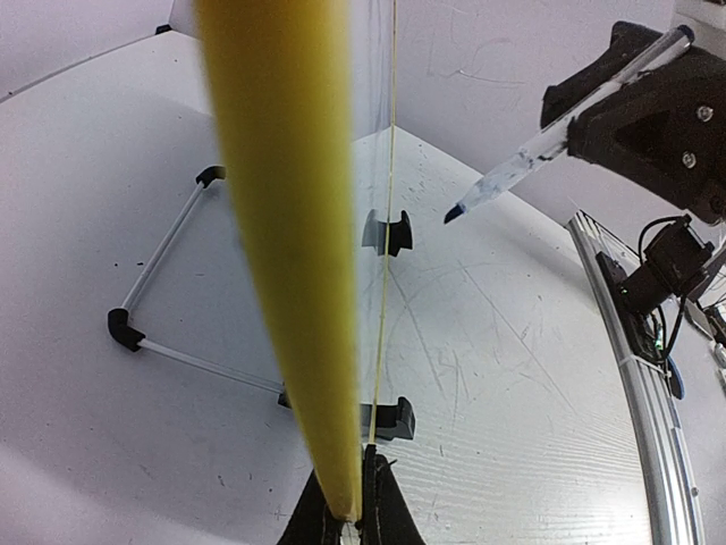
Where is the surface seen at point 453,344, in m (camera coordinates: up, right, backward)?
(-0.060, 0.075, -0.281)

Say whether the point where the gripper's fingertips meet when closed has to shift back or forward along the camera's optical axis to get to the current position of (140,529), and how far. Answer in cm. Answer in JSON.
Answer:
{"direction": "forward", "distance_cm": 2.9}

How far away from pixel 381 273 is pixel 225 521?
20.7 centimetres

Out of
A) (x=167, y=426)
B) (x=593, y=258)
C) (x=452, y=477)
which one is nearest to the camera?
(x=167, y=426)

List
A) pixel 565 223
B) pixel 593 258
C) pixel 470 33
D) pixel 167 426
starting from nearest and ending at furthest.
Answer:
pixel 167 426 < pixel 470 33 < pixel 593 258 < pixel 565 223

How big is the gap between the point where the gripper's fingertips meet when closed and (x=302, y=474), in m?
0.099

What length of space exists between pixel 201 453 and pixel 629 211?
2.320ft

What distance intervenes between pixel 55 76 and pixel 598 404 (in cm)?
65.4

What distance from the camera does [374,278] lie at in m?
0.288

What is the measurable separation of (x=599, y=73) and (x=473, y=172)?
42.7 centimetres

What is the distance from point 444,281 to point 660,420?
0.320m

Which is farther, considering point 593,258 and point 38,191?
point 593,258

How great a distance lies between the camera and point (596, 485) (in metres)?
0.241

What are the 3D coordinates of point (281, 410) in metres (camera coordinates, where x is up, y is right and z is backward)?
(-0.077, -0.038, -0.193)

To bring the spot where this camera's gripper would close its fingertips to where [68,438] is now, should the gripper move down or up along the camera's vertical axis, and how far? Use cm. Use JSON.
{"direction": "down", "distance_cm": 2.8}

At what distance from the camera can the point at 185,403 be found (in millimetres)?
172

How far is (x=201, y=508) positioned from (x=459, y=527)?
0.472 feet

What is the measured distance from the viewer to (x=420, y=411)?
229 mm

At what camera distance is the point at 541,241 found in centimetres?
47.9

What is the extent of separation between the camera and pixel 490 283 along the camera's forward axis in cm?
35.7

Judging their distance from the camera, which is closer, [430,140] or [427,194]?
[427,194]

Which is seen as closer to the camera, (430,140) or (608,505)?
(608,505)

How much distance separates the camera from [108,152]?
0.259m

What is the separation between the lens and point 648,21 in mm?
360

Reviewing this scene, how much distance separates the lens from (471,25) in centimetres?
43.3

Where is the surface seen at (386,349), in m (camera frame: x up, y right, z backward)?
(-0.055, 0.022, -0.252)

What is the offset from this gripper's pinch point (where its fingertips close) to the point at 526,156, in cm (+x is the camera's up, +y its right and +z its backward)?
(8.8, 5.8, -2.4)
